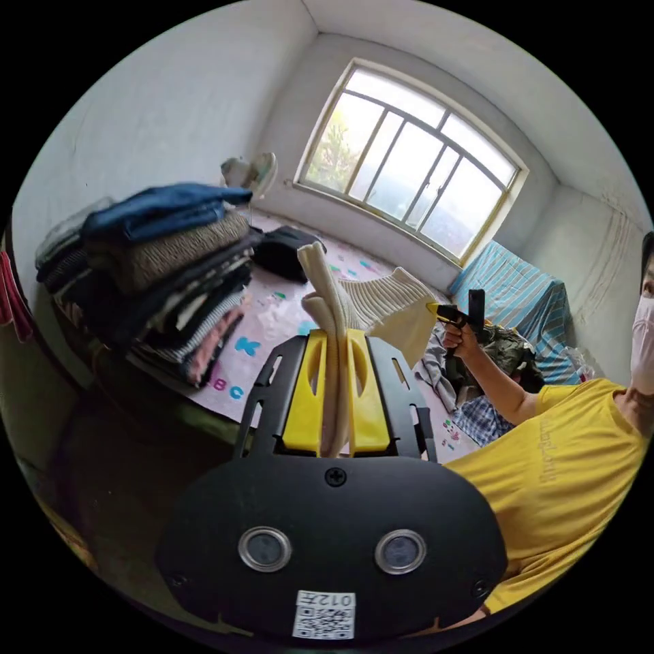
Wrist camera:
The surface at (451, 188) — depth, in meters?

About 1.740 m.

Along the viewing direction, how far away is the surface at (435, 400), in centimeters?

Roughly 87.1 cm.

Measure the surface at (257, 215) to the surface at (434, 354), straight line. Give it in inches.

Around 89.0 in, point to point.

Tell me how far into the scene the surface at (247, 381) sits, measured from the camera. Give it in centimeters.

Approximately 58.0 cm.

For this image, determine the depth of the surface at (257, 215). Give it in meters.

The camera is 1.898 m from the surface at (257, 215).

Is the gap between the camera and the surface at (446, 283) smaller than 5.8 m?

yes

